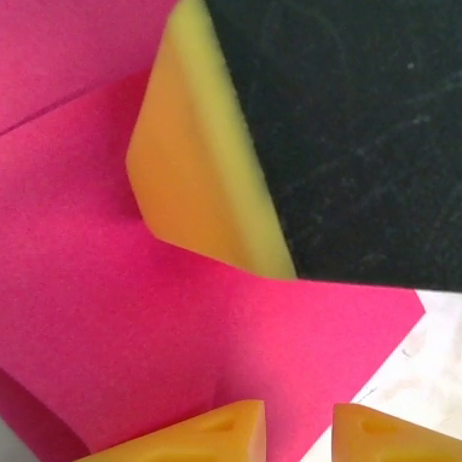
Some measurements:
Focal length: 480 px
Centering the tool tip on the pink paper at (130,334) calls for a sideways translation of 0.033 meters left.
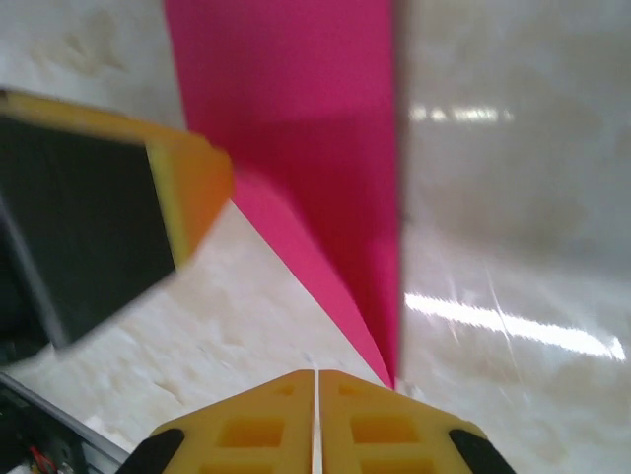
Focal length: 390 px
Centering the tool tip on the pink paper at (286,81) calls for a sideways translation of 0.011 meters left.
